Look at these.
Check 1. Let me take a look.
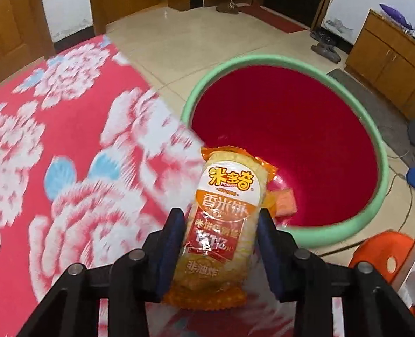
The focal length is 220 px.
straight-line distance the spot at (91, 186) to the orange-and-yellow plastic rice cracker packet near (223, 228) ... 102 mm.
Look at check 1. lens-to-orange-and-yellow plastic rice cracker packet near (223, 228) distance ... 103 mm.
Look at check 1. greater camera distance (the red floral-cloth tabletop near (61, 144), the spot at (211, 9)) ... The spot at (211, 9).
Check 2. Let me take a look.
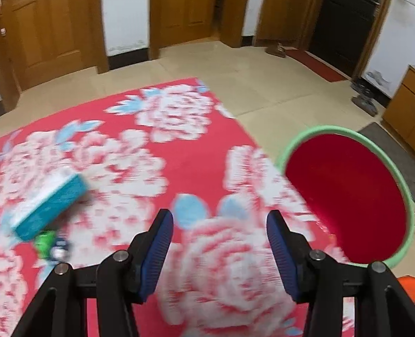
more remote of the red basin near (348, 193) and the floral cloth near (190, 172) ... The red basin.
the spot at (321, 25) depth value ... 1937 mm.
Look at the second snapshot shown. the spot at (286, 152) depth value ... 290 mm.
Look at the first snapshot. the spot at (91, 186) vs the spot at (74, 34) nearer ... The spot at (91, 186).
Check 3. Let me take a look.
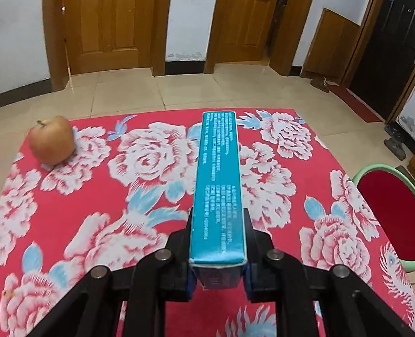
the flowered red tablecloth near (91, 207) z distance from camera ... 225 mm.
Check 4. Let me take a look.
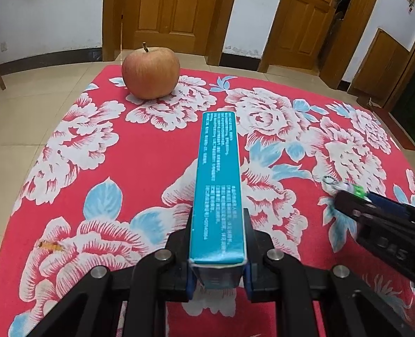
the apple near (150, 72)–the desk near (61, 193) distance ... 152 mm.
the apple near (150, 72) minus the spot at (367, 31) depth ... -1156 mm.
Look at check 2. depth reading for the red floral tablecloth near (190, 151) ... 249 mm.
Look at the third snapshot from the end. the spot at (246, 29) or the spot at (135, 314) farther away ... The spot at (246, 29).
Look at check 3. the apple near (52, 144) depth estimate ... 226 mm.
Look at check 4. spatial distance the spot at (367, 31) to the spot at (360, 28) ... 120 mm.
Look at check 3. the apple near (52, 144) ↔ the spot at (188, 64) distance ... 1689 mm.
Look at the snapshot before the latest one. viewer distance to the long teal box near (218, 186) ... 91 mm.
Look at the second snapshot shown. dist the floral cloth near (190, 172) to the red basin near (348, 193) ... 343 mm.
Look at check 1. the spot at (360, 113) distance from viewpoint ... 225 mm.
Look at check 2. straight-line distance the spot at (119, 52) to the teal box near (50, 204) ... 1695 mm.
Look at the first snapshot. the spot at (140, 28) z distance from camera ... 1435 mm.
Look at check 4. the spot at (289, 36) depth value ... 1734 mm.
